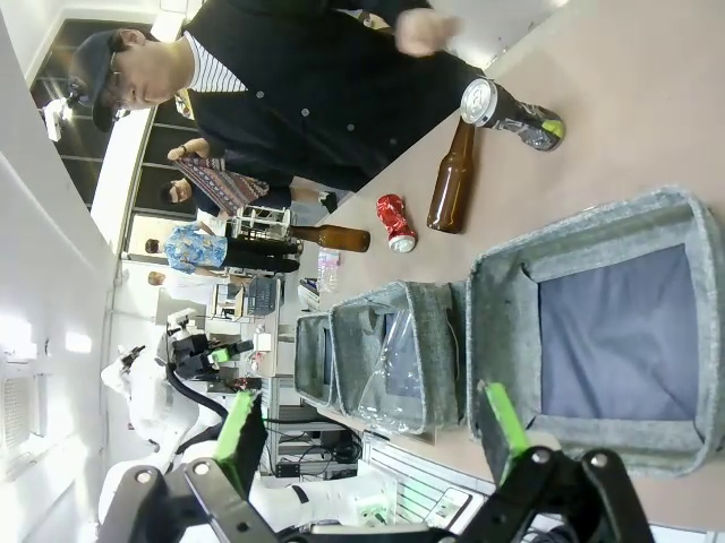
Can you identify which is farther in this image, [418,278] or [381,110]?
[381,110]

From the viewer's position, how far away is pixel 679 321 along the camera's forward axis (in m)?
0.292

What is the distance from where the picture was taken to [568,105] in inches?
17.20

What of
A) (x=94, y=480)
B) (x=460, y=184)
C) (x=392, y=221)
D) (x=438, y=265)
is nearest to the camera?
(x=460, y=184)

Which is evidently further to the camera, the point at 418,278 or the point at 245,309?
the point at 245,309

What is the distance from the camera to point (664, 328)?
1.007ft

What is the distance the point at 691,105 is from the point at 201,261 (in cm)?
424.4

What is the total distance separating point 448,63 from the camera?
2.577ft

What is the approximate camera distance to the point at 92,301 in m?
3.964

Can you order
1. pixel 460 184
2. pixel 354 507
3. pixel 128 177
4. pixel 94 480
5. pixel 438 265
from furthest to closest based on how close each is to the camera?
1. pixel 128 177
2. pixel 94 480
3. pixel 354 507
4. pixel 438 265
5. pixel 460 184

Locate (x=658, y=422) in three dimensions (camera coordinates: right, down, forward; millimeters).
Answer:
(276, 133, 294)

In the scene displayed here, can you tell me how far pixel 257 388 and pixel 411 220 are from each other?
202.1cm

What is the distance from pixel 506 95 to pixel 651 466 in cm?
39.5

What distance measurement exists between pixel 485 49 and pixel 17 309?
346.5cm

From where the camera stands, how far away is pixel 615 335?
1.178ft

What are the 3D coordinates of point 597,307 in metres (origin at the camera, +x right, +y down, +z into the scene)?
(0.249, 0.028, 0.385)

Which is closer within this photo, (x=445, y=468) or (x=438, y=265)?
(x=438, y=265)

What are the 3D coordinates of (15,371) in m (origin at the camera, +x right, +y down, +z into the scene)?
(-2.497, 0.656, 2.118)

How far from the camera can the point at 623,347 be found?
349mm

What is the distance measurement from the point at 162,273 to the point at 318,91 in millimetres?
4649

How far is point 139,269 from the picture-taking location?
4976 millimetres

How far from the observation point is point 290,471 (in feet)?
7.376

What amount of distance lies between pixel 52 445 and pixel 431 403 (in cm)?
372.6
